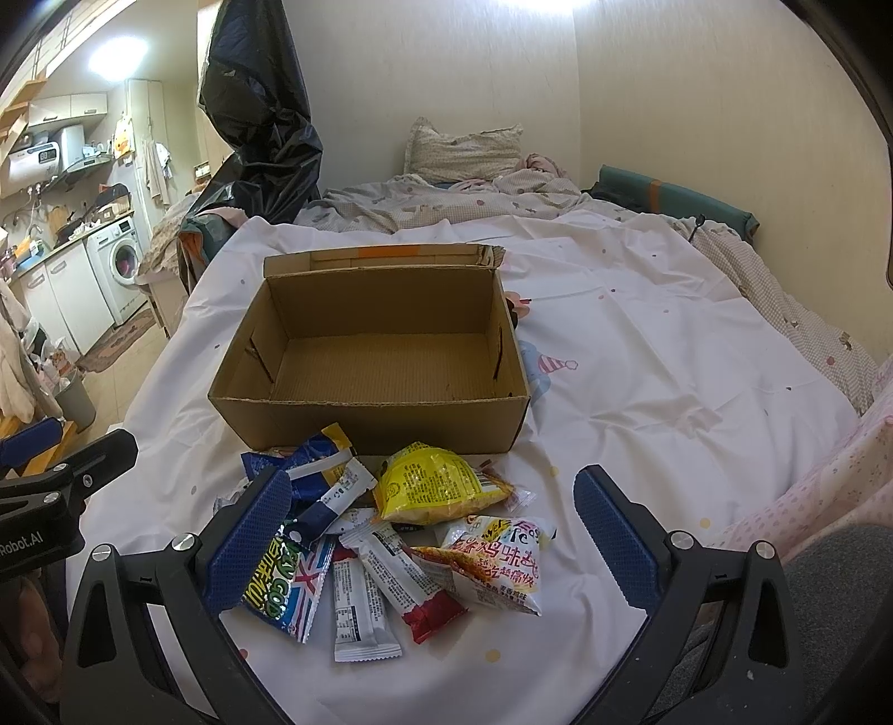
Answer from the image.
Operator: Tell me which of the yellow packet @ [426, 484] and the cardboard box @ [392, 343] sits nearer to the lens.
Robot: The yellow packet
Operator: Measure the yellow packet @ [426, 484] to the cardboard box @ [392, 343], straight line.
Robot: 0.232 m
